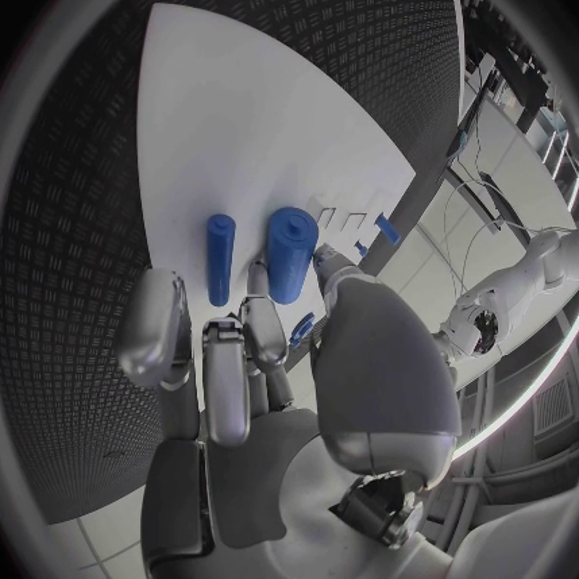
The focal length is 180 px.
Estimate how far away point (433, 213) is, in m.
1.182
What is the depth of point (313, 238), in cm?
11.3
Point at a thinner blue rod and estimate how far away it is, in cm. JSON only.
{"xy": [220, 259], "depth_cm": 8.7}
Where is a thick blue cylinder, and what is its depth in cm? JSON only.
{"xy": [289, 253], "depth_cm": 11.1}
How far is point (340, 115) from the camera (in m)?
0.092
